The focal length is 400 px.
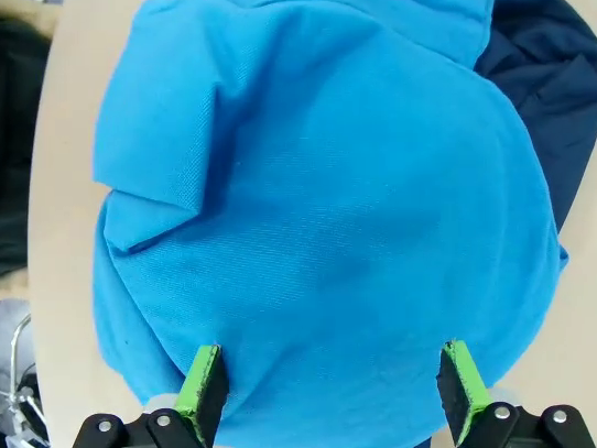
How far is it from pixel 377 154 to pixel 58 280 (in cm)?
31.4

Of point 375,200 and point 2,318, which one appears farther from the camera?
point 2,318

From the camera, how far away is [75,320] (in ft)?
1.05

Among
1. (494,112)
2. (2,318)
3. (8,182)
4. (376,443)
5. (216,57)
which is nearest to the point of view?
(216,57)

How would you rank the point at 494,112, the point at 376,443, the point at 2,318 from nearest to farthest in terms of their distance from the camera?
the point at 494,112 < the point at 376,443 < the point at 2,318

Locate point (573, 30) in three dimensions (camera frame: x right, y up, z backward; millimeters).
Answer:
(173, 124, -189)

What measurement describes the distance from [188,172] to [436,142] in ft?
0.31

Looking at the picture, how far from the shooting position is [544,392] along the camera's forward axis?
0.805 feet

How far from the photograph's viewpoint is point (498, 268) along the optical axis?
155 mm

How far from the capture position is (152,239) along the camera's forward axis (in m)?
0.15

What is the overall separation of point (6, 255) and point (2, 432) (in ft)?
7.00

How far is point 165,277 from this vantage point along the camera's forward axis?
146mm

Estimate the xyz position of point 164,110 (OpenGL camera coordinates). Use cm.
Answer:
(-5.0, 4.2, -13.9)

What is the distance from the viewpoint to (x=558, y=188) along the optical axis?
0.19m

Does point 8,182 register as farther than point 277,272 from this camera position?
Yes

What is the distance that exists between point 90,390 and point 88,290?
104 mm

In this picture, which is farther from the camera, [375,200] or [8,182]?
[8,182]

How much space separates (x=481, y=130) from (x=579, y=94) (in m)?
0.10

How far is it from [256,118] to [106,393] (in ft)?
1.02

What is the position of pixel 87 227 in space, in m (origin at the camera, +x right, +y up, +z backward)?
(-0.179, -0.003, -0.307)

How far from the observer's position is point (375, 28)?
0.14 m

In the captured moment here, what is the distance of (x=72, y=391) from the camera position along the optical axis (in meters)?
0.33

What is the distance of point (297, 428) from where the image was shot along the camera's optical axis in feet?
0.54
